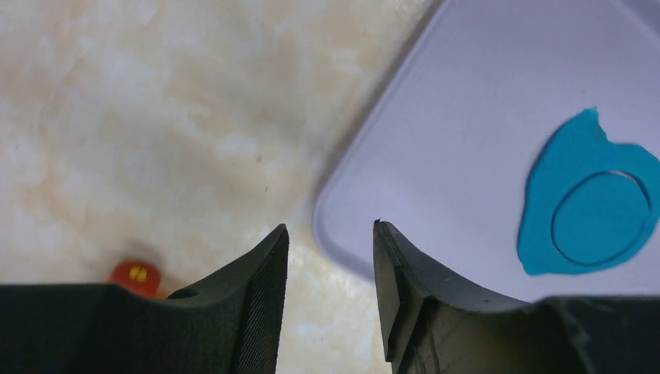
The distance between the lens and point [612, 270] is 238 mm.
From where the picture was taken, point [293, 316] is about 232 mm away.
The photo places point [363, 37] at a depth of 185 mm.
